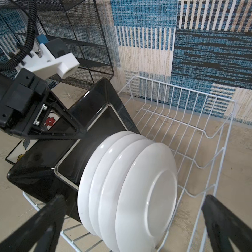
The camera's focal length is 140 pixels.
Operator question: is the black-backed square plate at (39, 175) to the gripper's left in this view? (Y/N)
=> Y
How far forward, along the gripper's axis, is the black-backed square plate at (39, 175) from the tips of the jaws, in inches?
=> 4 in forward.
